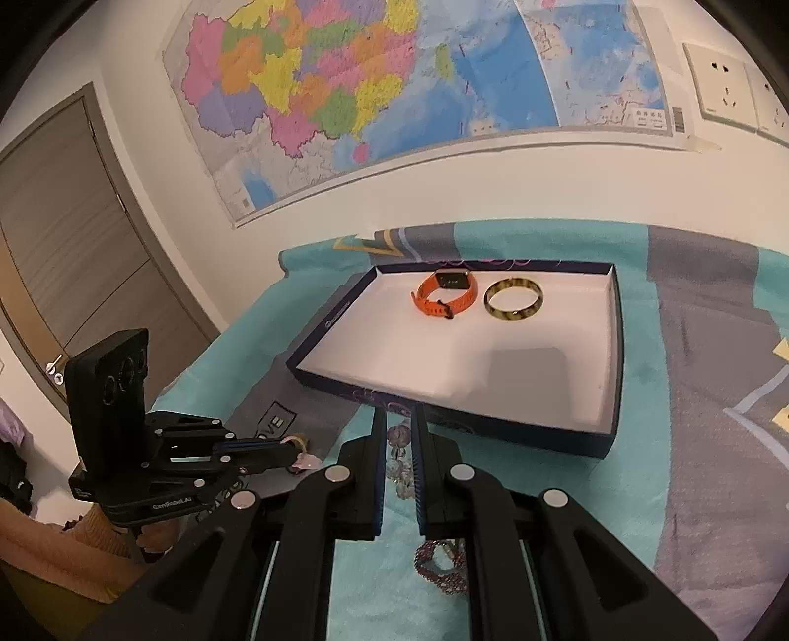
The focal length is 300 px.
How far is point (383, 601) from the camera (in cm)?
13.3
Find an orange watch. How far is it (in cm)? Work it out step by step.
Pixel: (445, 279)
Edges: (420, 310), (473, 275)
Size in the image = √((473 - 420)² + (310 - 275)²) = 64 px
True size ≈ 6.9 cm
Distance = focal length · true size / size in the image = 300 · 6.9 / 64 = 32.3 cm
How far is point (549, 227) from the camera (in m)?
0.31
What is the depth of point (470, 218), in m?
0.38
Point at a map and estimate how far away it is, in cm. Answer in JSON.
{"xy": [294, 94], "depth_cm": 34.1}
